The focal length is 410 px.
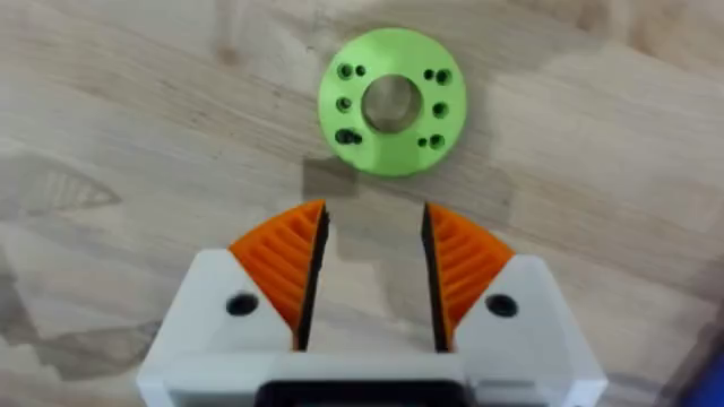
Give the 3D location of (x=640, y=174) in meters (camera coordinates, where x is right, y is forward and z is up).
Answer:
(0.184, 0.277, 0.015)

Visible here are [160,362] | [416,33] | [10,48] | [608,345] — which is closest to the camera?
[160,362]

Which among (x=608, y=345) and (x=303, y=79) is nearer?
(x=303, y=79)

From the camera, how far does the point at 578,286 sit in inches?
11.96

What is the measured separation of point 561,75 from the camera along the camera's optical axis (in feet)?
0.85

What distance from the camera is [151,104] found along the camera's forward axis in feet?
0.88

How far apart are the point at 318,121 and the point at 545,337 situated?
19.4 cm

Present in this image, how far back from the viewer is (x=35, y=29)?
25.5 cm

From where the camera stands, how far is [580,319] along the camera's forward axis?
1.025 feet

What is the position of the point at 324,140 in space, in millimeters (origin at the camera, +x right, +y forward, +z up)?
(-28, 273, 38)

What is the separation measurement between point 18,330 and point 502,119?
15.49 inches

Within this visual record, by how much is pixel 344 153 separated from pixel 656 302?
10.13 inches

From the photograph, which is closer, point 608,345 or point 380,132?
point 380,132

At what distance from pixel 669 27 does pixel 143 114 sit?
1.092ft

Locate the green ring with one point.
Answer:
[391, 102]

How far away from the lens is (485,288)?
0.14 metres

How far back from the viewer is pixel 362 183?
281mm

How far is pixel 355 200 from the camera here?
0.28 meters
